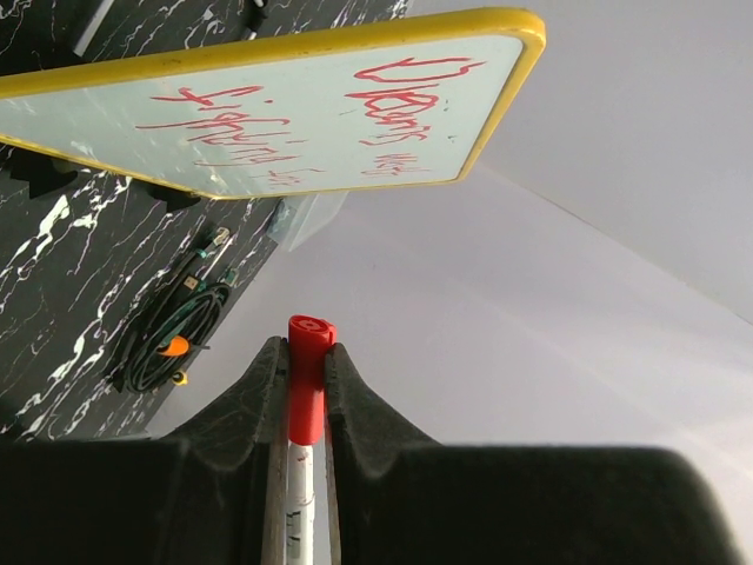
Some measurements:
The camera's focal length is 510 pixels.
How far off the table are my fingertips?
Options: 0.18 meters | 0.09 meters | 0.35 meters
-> 0.18 meters
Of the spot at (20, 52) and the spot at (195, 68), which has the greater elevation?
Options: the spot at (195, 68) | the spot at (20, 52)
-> the spot at (195, 68)
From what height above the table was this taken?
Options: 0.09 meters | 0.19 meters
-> 0.19 meters
